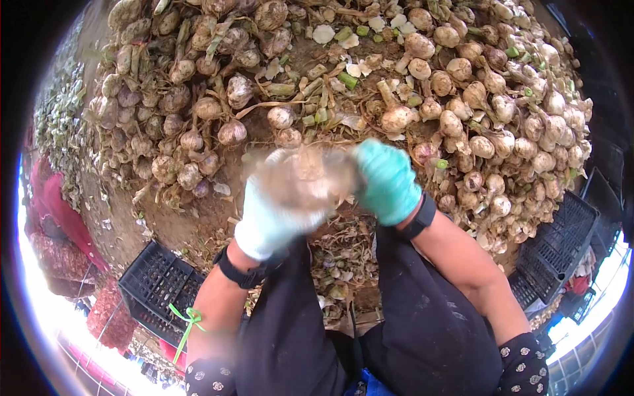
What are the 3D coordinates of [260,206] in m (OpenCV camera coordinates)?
(-0.061, 0.008, 0.174)

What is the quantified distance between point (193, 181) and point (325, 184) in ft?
0.961

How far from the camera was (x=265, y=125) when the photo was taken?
0.360 m

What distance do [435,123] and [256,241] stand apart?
15.43 inches

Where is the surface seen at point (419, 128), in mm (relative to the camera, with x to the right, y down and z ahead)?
(183, -139, 361)

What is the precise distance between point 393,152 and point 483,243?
49.2 cm

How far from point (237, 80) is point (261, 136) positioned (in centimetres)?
12.4

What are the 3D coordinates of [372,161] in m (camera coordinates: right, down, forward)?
(0.045, -0.038, 0.202)

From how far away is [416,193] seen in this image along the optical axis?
23.6cm

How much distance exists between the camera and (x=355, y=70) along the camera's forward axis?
0.305m

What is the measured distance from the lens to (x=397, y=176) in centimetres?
20.2

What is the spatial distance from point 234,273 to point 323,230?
0.276 metres

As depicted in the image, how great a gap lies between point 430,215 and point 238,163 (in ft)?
1.167

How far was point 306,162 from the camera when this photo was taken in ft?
0.588

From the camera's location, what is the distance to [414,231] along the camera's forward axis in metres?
0.243

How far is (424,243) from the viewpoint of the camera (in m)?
0.239

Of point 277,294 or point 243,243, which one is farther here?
point 277,294

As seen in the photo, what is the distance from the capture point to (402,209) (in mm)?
223

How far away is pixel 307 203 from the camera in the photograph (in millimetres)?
168
